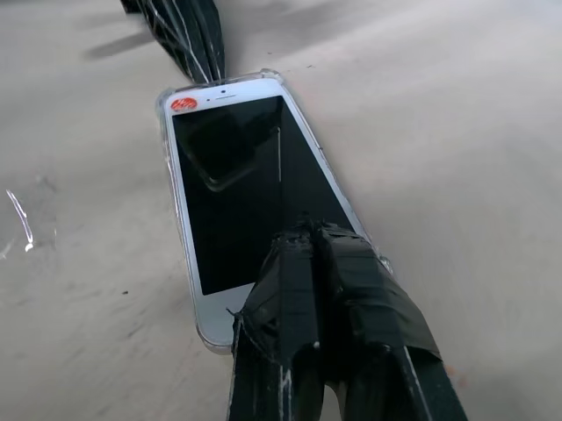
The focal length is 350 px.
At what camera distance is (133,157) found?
0.488 ft

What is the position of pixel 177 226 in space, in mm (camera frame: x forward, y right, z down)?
(130, -37, 6)

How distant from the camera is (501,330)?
0.351 ft

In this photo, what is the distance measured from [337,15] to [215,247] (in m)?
0.17

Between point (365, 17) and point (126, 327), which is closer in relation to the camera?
point (126, 327)

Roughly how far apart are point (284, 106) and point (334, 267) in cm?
11.1

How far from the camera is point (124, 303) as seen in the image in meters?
0.11

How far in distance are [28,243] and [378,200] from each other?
133 mm

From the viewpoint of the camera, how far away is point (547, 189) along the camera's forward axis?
0.447 ft

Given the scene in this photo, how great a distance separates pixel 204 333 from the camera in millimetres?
107

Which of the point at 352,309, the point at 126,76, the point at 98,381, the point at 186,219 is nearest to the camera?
the point at 352,309

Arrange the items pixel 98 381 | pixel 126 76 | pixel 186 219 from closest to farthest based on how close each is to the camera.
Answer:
pixel 98 381 < pixel 186 219 < pixel 126 76

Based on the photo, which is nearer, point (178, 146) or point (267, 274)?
point (267, 274)

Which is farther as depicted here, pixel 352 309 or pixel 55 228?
pixel 55 228

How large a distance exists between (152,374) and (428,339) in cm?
8.0

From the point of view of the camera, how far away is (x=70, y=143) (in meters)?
0.15

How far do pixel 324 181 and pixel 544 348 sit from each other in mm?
89

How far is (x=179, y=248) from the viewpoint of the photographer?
12.5 centimetres

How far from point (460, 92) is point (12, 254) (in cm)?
20.6

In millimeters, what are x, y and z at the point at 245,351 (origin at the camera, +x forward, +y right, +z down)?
(60, -5, 25)

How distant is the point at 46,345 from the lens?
107mm

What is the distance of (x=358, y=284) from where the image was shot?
2.57 inches

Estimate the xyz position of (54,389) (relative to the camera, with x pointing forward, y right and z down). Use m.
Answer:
(0.100, -0.065, 0.053)
